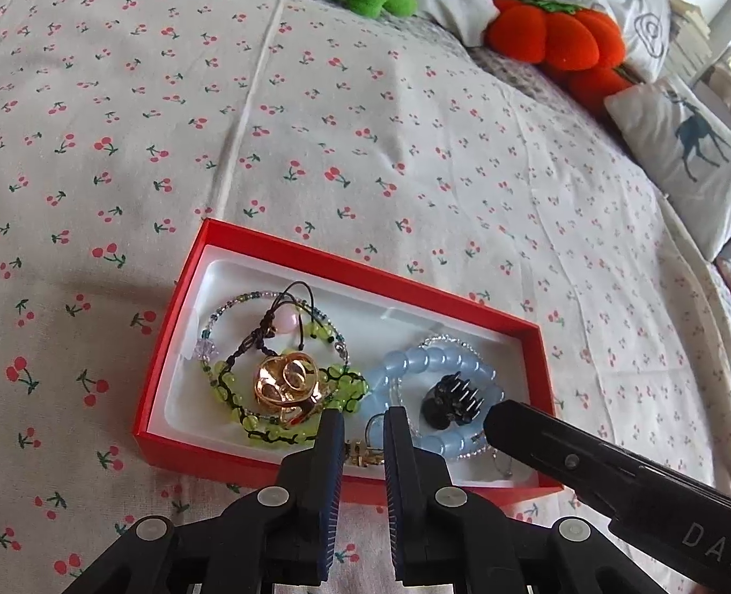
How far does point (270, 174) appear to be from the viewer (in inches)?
9.47

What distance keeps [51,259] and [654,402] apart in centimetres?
48.4

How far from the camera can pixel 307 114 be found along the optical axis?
0.295m

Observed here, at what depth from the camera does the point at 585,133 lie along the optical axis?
18.98 inches

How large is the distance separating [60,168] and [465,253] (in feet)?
0.944

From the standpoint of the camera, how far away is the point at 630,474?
0.077 metres

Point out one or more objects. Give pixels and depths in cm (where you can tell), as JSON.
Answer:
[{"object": "cherry-print bedspread", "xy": [369, 155], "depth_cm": 29.1}, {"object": "red box", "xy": [171, 337], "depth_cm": 13.0}, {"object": "blue bead bracelet", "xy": [442, 361]}, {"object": "green bead bracelet", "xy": [241, 380]}]

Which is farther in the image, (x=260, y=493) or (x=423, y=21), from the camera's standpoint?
(x=423, y=21)

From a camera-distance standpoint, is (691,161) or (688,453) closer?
(688,453)

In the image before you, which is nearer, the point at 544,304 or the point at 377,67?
the point at 544,304

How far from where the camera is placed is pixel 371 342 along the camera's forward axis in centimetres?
17.8

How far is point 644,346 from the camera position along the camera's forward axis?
0.337 metres

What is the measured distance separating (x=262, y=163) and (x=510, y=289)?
0.203 metres

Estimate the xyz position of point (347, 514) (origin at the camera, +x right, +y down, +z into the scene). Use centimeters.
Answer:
(-0.9, 10.2, 16.3)

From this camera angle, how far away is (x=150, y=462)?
0.131 meters

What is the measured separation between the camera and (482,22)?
617mm

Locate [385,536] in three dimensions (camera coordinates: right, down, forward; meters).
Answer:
(0.009, 0.115, 0.164)

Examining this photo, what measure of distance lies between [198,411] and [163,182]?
0.489 ft
